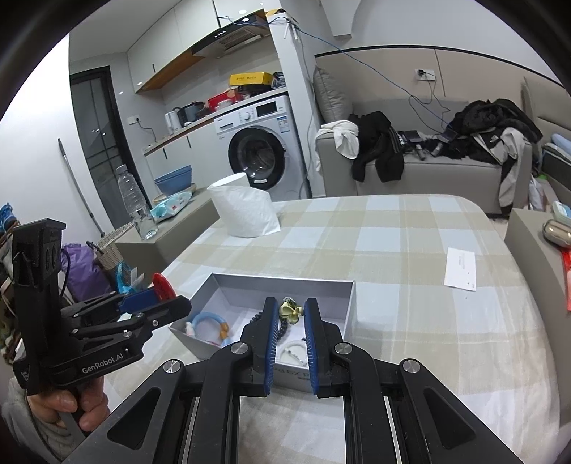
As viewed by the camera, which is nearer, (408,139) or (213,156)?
(408,139)

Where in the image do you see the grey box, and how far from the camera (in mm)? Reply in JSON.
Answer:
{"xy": [343, 296], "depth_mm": 210}

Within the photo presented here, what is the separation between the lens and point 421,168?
0.95m

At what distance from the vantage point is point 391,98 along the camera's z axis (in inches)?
53.34

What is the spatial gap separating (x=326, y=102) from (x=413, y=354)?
1.47m

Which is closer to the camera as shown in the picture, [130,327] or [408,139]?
[130,327]

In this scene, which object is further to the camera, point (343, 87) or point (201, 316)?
point (343, 87)

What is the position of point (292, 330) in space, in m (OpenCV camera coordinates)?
(0.007, 0.114, 0.241)

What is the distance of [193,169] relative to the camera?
1856 millimetres

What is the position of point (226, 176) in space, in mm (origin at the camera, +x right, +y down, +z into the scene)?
(-483, -460, 1747)

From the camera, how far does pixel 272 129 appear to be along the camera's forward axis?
135.7 cm

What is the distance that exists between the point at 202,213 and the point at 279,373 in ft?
1.85

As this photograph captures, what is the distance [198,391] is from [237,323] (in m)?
0.22

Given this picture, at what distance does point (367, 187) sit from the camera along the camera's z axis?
1.14 meters

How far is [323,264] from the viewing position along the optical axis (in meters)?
0.34

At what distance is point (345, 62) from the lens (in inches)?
53.31

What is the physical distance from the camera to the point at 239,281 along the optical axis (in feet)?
0.86

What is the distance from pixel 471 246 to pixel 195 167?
6.610 feet
